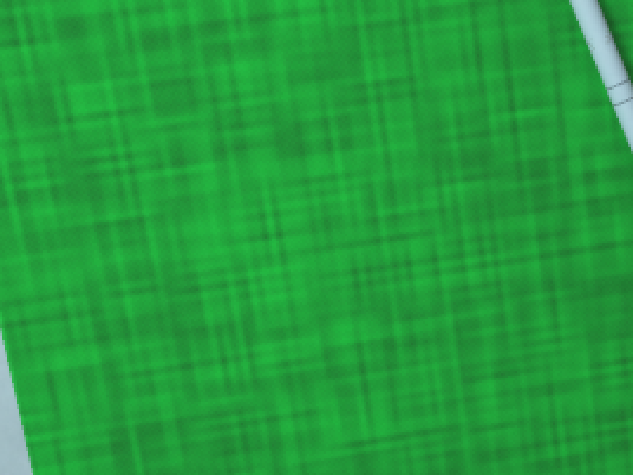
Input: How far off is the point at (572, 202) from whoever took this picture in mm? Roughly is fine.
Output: 274 mm
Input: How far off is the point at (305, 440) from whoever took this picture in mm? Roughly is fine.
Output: 278 mm
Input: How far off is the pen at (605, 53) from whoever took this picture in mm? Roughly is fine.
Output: 263 mm
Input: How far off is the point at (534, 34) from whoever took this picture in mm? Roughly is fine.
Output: 270 mm
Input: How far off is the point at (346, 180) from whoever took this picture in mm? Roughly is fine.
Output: 272 mm
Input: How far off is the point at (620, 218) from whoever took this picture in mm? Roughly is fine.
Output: 275 mm
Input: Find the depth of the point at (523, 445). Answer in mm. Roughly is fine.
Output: 280 mm
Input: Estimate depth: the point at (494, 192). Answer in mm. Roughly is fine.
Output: 274 mm
